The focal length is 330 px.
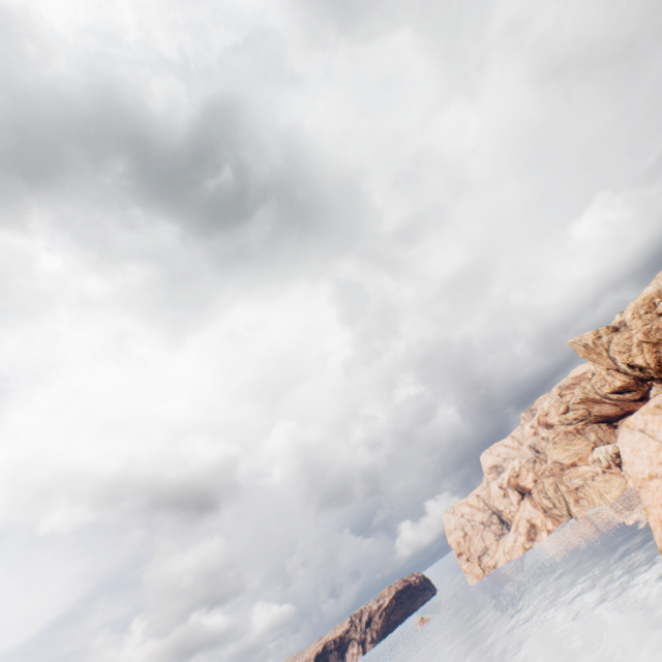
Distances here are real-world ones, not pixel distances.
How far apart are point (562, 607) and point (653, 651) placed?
31570mm

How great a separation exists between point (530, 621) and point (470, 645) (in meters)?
19.2

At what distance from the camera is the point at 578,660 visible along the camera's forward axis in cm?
4650

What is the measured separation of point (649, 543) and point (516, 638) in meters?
32.1

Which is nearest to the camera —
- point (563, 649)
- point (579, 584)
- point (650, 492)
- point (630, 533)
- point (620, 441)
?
point (650, 492)

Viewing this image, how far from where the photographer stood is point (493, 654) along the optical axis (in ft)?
217

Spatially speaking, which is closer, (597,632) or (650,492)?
(650,492)

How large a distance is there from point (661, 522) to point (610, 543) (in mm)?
58626

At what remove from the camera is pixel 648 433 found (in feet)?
130

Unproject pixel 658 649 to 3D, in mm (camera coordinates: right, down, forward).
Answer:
(38295, 37206, 38719)

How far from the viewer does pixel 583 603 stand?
60.6 m

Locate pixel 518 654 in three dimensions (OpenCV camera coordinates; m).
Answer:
(33.68, 57.98, 59.38)

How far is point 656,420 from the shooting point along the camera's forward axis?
38875mm

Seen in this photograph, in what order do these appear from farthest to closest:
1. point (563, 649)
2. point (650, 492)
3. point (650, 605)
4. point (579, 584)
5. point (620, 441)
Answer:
point (579, 584) → point (563, 649) → point (650, 605) → point (620, 441) → point (650, 492)

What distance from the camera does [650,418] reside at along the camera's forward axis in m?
39.7

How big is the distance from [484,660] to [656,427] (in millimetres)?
61693

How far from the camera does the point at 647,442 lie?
3956 cm

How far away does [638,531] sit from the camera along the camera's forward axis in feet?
244

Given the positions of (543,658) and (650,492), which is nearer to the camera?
(650,492)

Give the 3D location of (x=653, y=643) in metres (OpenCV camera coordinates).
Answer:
(38.94, 37.81, 40.00)

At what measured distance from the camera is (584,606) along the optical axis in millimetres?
59281

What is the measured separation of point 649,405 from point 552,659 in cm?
4322
